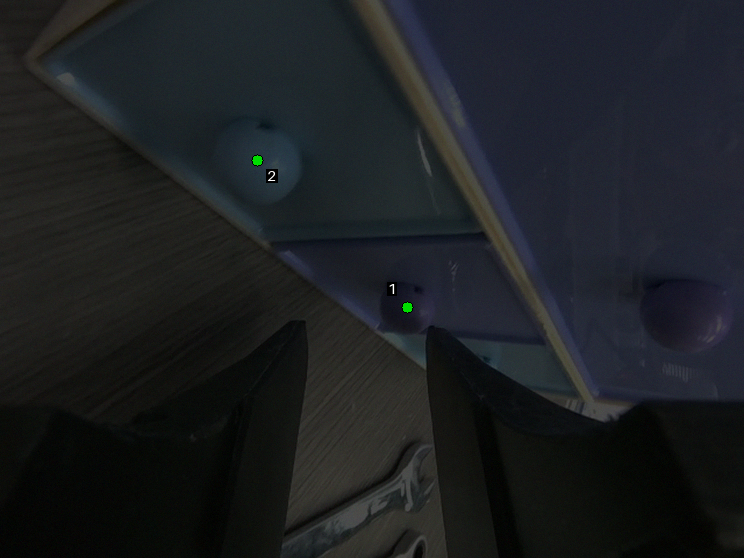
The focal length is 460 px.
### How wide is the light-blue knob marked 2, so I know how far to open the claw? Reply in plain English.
About 1.9 cm across.

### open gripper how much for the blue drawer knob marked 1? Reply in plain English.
I'd estimate 1.8 cm.

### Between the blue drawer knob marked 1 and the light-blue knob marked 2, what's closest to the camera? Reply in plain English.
The light-blue knob, by the look of it.

